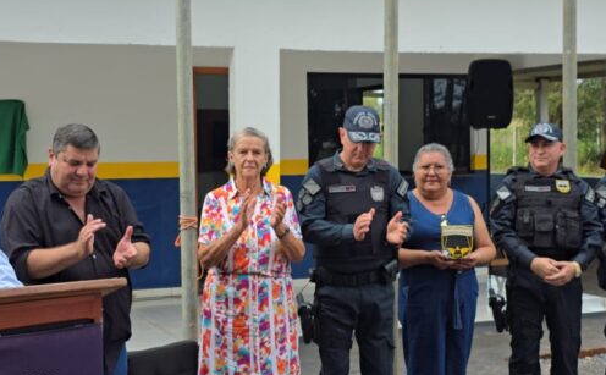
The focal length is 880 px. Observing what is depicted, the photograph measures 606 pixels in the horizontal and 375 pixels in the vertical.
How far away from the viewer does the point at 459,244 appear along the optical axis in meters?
4.67

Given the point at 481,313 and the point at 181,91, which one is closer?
the point at 181,91

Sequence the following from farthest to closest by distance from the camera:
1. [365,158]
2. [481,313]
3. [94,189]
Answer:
[481,313] > [365,158] > [94,189]

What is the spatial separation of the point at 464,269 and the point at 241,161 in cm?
139

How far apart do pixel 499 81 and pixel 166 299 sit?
3970 mm

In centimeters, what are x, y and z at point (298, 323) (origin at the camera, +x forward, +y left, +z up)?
(464, 3, -70)

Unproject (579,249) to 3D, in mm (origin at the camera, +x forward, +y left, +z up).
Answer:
(4967, -1480, -330)

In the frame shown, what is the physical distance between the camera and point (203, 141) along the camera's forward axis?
932 cm

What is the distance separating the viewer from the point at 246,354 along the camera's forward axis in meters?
4.13

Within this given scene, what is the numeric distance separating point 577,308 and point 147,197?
520 centimetres

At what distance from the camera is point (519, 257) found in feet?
16.1

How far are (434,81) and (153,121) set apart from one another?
3.31 m

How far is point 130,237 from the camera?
3.66 meters

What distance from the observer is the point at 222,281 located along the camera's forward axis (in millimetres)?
4150

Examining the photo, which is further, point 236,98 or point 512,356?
point 236,98

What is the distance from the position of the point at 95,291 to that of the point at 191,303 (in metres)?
1.99

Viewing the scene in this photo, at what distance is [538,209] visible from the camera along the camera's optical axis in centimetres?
497

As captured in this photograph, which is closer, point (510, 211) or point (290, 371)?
point (290, 371)

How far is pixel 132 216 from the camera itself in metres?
3.79

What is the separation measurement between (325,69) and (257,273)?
6.01 meters

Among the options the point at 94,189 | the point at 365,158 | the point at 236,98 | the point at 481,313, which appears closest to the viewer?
the point at 94,189

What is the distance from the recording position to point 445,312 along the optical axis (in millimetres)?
4728

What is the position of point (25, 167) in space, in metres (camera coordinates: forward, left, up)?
(8.52, 2.74, 0.19)
